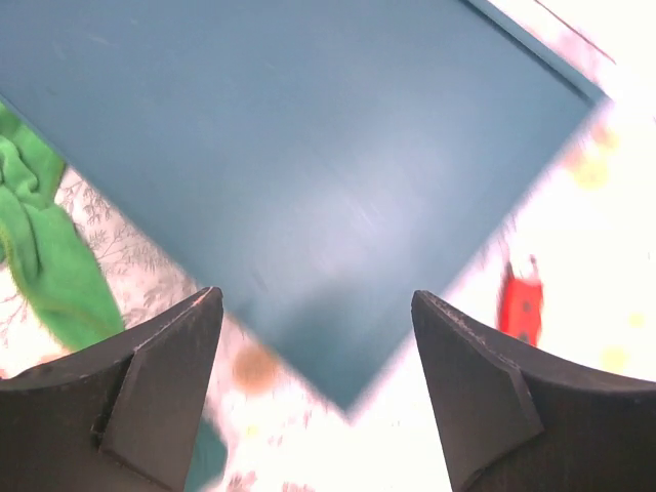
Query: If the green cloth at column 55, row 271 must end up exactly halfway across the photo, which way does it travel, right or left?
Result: right
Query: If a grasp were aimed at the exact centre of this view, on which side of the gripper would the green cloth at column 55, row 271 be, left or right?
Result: left
